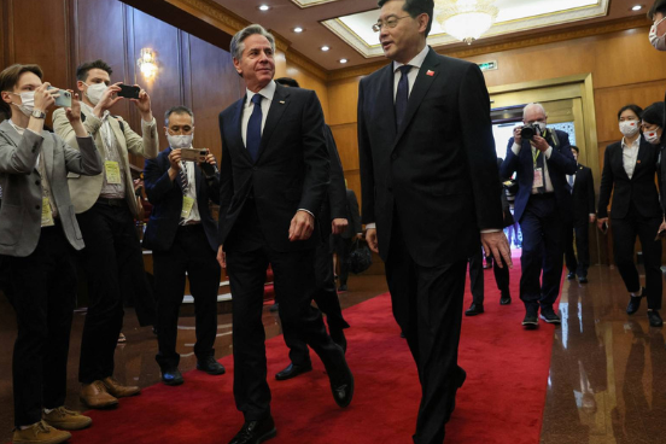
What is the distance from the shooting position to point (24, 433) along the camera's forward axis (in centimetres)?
215

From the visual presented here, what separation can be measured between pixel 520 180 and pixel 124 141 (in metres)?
2.58

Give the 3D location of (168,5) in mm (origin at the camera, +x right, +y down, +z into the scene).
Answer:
(-1881, -2473, 6428)

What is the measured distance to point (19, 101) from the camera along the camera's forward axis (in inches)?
88.0

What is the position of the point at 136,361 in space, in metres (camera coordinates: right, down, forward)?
(-1.24, 0.88, 3.59)

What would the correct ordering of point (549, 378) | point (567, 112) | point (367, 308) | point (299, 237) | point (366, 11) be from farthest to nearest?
point (567, 112) → point (366, 11) → point (367, 308) → point (549, 378) → point (299, 237)

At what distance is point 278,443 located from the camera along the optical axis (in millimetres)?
2062

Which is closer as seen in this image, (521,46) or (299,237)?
(299,237)

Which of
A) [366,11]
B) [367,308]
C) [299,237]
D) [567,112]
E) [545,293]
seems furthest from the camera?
[567,112]

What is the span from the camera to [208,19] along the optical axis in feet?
23.0

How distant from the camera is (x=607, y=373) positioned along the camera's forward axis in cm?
269

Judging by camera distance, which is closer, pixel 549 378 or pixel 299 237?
pixel 299 237

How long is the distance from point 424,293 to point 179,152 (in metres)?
1.65

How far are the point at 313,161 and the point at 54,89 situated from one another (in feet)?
3.48

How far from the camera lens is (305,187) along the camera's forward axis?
2.17 metres

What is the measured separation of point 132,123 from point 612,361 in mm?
7074

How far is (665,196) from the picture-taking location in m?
2.36

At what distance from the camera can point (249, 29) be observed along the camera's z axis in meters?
2.27

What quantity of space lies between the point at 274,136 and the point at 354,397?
4.01 feet

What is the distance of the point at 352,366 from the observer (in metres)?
3.15

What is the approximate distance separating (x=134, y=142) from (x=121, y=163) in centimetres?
30

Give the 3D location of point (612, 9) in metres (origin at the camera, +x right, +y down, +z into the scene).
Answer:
(4.08, -3.11, 8.28)
